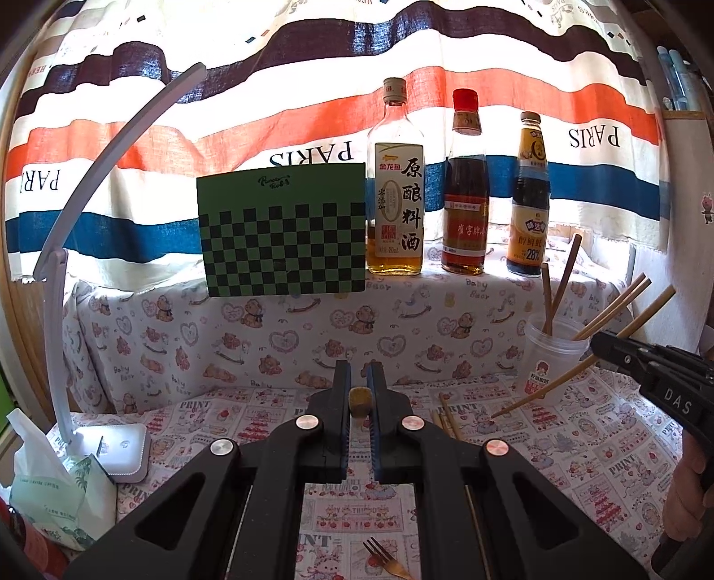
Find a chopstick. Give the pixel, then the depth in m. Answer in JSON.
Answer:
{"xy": [358, 400], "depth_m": 0.099}

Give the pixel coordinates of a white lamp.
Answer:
(112, 451)

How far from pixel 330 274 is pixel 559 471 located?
328 millimetres

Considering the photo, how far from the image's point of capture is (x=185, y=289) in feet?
0.983

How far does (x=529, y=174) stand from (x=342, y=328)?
1.081ft

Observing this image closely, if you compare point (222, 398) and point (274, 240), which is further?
point (222, 398)

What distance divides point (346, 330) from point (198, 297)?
0.619ft

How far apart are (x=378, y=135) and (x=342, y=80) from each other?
0.120 metres

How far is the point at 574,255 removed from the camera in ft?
0.672

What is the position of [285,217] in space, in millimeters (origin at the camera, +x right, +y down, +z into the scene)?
(-69, -71, 254)

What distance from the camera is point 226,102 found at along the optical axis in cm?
25.9

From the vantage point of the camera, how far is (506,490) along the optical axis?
4.6cm

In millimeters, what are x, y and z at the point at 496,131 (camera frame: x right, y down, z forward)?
(201, -230, 312)

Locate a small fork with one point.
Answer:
(384,561)

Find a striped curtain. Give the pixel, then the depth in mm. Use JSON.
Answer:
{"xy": [222, 111], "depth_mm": 264}

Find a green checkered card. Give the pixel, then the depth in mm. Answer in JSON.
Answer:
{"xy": [283, 234], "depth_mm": 260}

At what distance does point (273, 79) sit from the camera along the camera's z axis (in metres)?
0.251

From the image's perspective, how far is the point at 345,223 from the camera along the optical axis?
262mm

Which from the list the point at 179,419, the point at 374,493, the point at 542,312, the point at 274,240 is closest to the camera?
the point at 374,493

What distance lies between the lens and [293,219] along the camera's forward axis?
0.256 metres

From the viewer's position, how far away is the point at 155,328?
0.304m

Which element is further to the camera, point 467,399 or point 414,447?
point 467,399

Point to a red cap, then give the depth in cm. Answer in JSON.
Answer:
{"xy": [466, 101], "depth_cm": 28.2}
